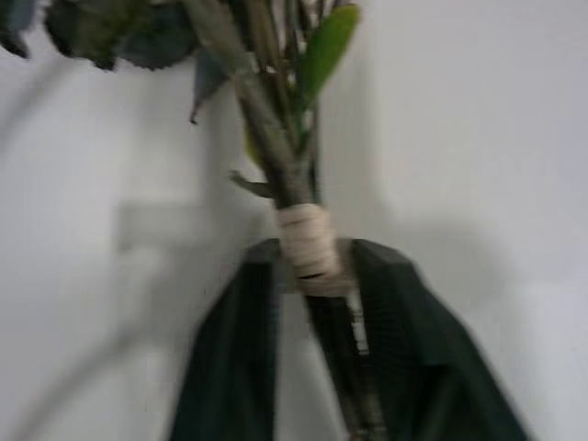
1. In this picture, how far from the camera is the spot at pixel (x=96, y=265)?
12.3 centimetres
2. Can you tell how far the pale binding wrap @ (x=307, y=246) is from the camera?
9.3 centimetres
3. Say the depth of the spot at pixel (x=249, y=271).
7.8 centimetres
